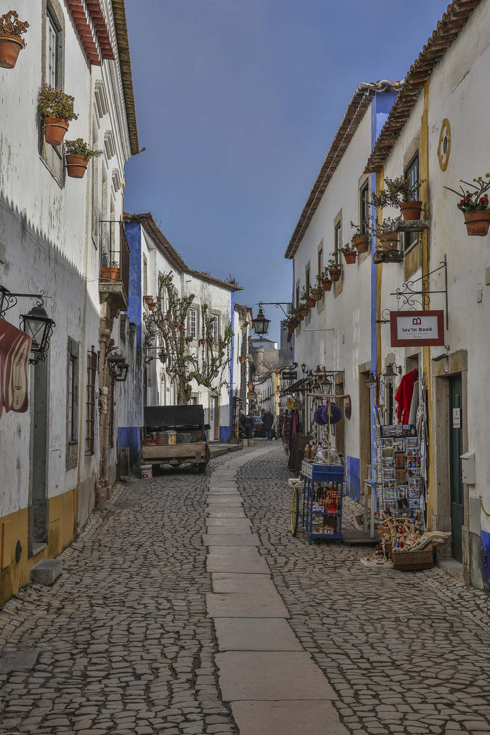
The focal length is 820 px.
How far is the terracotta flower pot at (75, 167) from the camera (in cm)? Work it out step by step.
Opposite edges: (76, 154), (76, 178)
Actual size ≈ 27.8 cm
Size in pixels = 178 − 154 = 24 px
Distance from the camera = focal length × actual size ÷ size in pixels = 820 × 27.8 ÷ 24 = 949.8 cm
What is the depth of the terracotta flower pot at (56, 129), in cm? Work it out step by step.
Opposite edges: (56, 118), (56, 146)
Actual size ≈ 27.1 cm
Size in pixels = 146 − 118 = 28 px
Distance from the camera = focal length × actual size ÷ size in pixels = 820 × 27.1 ÷ 28 = 793.6 cm
